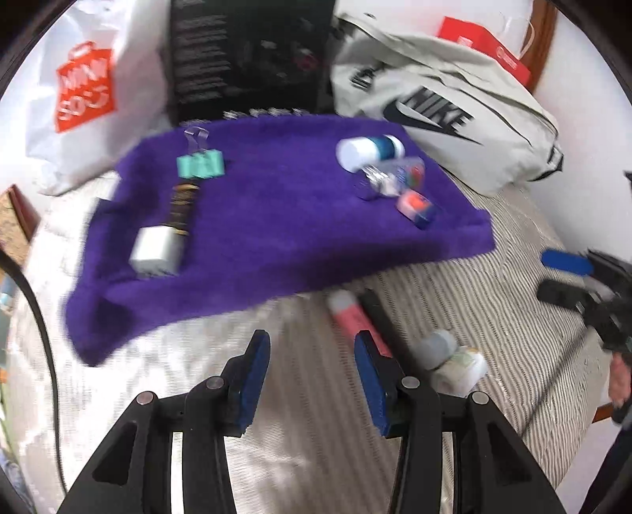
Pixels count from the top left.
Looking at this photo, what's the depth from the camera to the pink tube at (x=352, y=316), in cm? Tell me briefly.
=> It's roughly 15.2 cm from the lens.
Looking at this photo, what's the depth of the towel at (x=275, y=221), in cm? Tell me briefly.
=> It's roughly 19.4 cm from the lens.
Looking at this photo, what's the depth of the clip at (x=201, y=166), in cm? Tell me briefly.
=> It's roughly 20.4 cm from the lens.
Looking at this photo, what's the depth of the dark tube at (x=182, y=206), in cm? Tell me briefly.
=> It's roughly 17.9 cm from the lens.
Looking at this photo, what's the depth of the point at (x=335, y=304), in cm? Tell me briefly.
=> It's roughly 15.8 cm from the lens.
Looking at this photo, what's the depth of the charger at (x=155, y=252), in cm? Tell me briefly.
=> It's roughly 13.5 cm from the lens.
